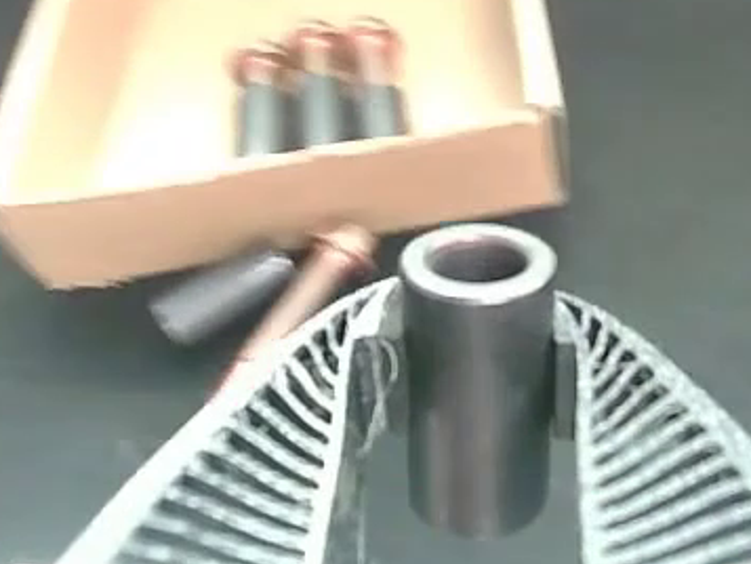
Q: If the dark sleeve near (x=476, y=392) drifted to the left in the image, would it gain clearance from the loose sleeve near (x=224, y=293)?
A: no
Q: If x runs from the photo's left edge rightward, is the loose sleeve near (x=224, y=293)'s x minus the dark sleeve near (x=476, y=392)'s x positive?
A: no
